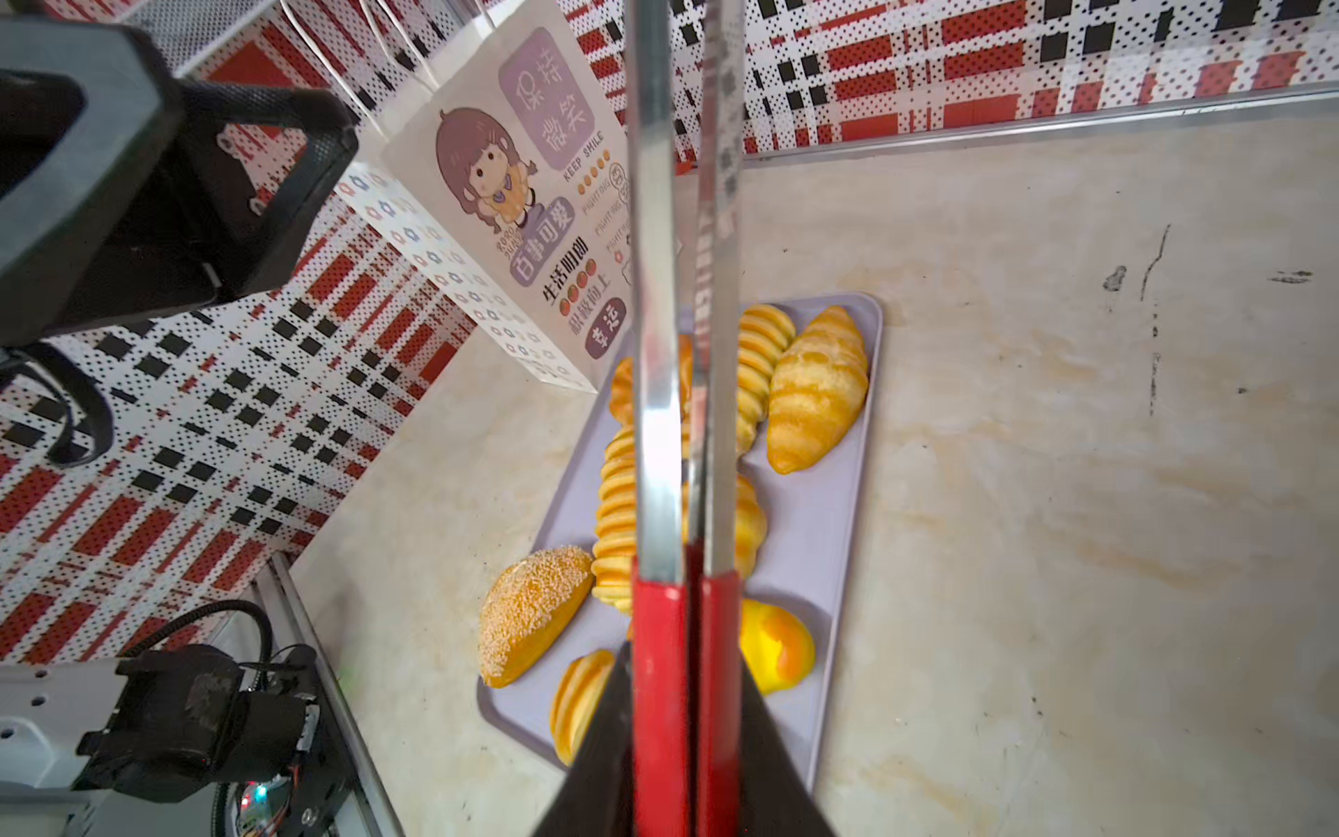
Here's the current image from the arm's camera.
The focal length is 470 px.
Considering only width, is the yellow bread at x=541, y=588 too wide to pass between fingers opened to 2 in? Yes
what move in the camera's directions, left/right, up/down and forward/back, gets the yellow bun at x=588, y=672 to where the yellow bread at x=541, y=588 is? 1.7 in left / 1.4 in up / 1.8 in forward
